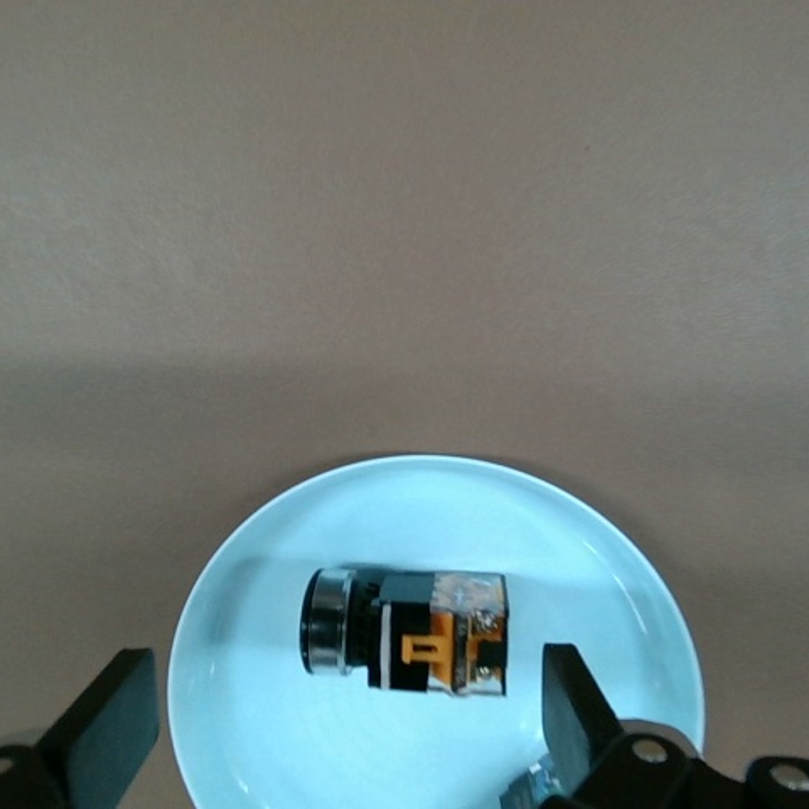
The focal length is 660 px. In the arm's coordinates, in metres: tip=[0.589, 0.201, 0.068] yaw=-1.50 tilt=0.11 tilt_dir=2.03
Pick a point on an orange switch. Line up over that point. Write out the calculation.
Orange switch: at (407, 627)
Going straight down, the gripper lands at: (379, 580)
Error right in the image ≈ 0.010 m
Error up in the image ≈ -0.011 m
Image right, in the arm's axes = (cos(yaw), sin(yaw)) = (cos(-1.50), sin(-1.50)) = (0.071, -0.997)
Image up, in the arm's axes = (-sin(yaw), cos(yaw)) = (0.997, 0.071)
Move = error right × image right + error up × image up = 0.010 × (0.071, -0.997) + (-0.011) × (0.997, 0.071) = (-0.010, -0.011) m
Goal = tip + move = (0.589, 0.201) + (-0.010, -0.011) = (0.579, 0.190) m
Length of the move = √((-0.010)² + (-0.011)²) = 0.015 m
Lined up before the move (within 0.02 m)? 0.015 < 0.02, so yes
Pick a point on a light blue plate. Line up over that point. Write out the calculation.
Light blue plate: at (230, 649)
Going straight down, the gripper lands at: (379, 580)
Error right in the image ≈ -0.059 m
Error up in the image ≈ -0.036 m
Image right, in the arm's axes = (cos(yaw), sin(yaw)) = (cos(-1.50), sin(-1.50)) = (0.071, -0.997)
Image up, in the arm's axes = (-sin(yaw), cos(yaw)) = (0.997, 0.071)
Move = error right × image right + error up × image up = -0.059 × (0.071, -0.997) + (-0.036) × (0.997, 0.071) = (-0.040, 0.056) m
Goal = tip + move = (0.589, 0.201) + (-0.040, 0.056) = (0.549, 0.257) m
Length of the move = √((-0.040)² + 0.056²) = 0.069 m
Lined up before the move (within 0.02 m)? 0.069 ≥ 0.02, so no
